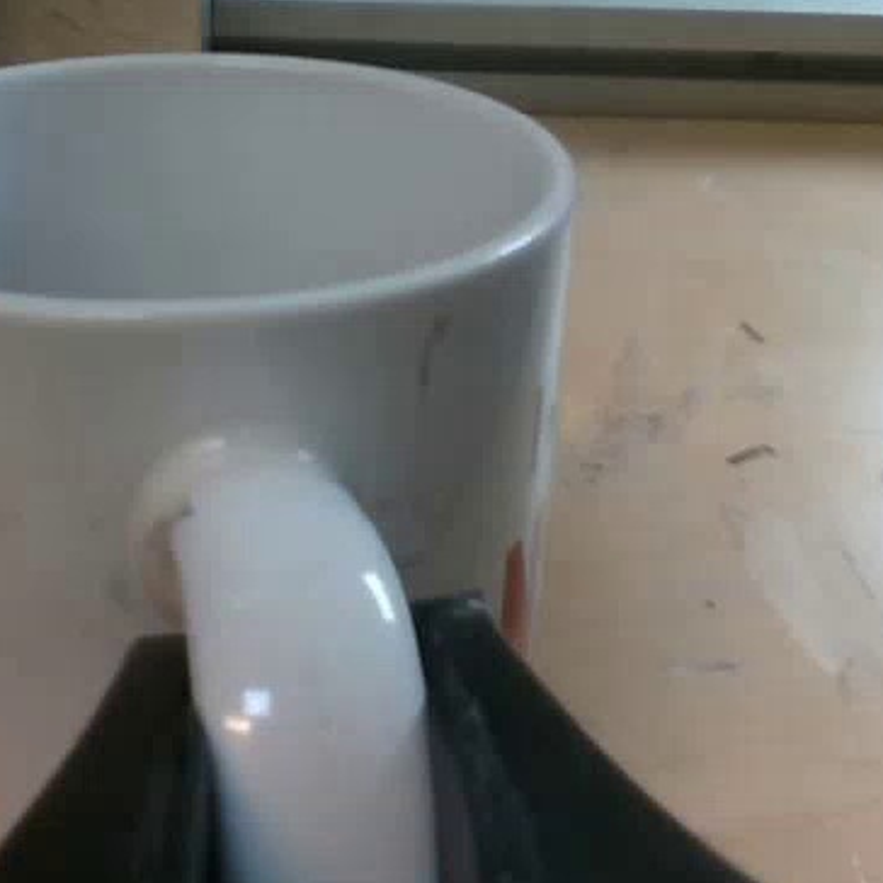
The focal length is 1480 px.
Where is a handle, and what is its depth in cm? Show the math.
Position in the image: (304, 668)
Opposite edges: (203, 722), (420, 670)
Size in pixels = sqrt((420 - 203)^2 + (722 - 670)^2) = 223 px
Physical size ≈ 1.5 cm
Depth = focal length * physical size / size in pixels = 1480 * 1.5 / 223 = 10.0 cm
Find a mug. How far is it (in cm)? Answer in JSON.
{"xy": [171, 340], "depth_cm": 11.6}
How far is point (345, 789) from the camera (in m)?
0.093
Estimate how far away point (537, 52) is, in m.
0.362
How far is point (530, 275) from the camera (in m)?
0.134
